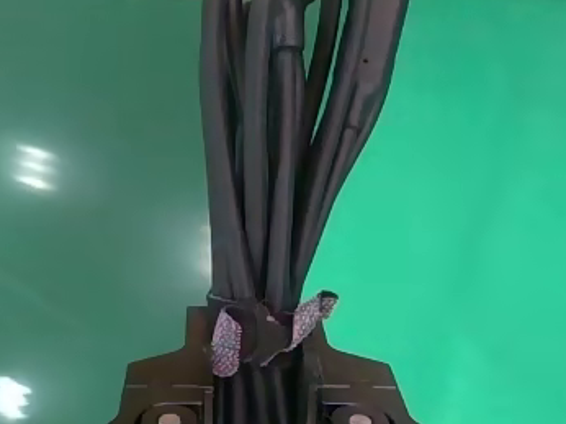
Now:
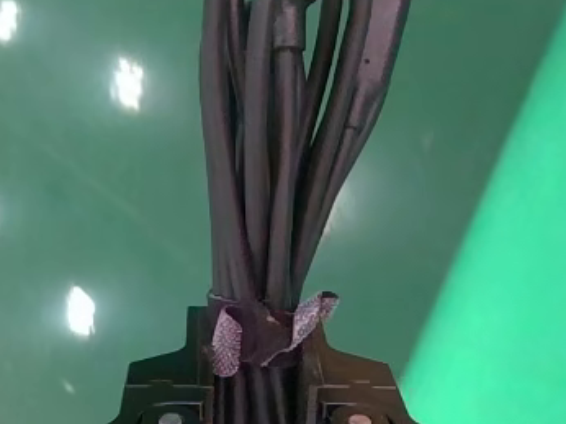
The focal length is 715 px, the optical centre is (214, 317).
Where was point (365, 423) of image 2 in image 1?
on the gripper
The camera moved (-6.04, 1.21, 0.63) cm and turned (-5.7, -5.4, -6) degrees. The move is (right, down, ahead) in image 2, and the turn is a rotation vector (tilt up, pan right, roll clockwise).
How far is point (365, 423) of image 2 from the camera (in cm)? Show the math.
In image 1: it moves with the camera, so can't triangulate
Depth ≈ 12.3 cm
